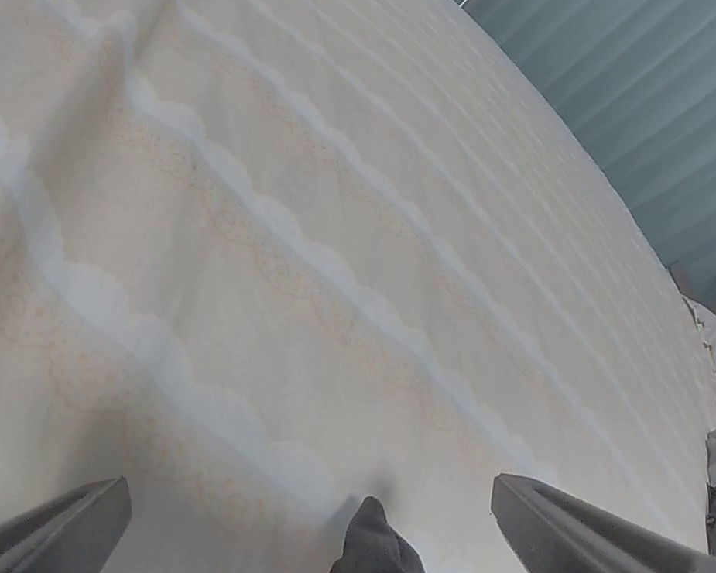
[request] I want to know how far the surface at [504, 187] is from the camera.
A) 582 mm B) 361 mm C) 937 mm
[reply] B) 361 mm
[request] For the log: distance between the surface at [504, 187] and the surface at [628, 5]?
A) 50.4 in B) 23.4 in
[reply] A) 50.4 in
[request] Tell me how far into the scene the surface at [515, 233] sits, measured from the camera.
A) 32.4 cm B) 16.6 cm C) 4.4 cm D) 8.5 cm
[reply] A) 32.4 cm
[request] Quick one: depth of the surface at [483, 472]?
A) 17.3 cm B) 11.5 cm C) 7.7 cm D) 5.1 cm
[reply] A) 17.3 cm
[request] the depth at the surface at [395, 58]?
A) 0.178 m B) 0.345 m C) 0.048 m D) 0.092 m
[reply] B) 0.345 m
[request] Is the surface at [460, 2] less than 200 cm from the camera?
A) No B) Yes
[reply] B) Yes
